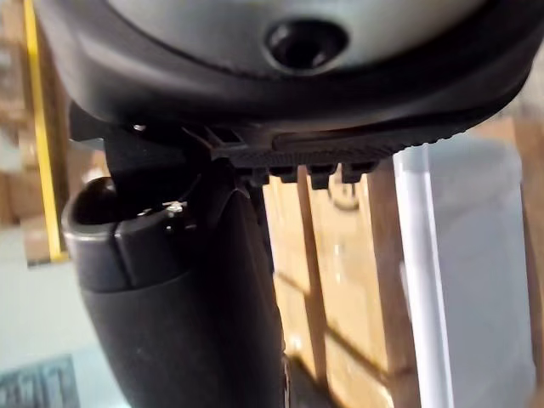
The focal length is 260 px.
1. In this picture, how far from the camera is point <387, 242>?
About 0.315 m.
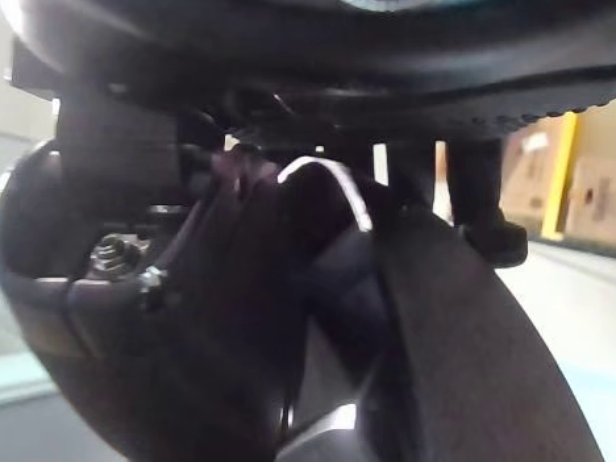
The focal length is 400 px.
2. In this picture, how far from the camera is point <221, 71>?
About 0.052 m.
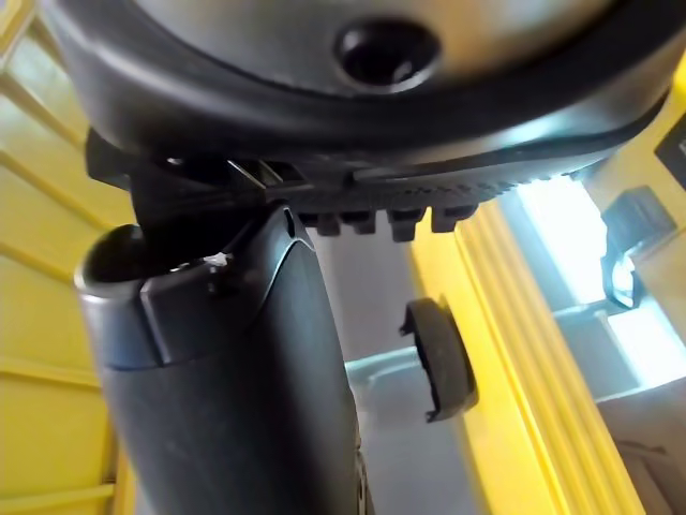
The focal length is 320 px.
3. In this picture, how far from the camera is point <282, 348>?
About 0.062 m.
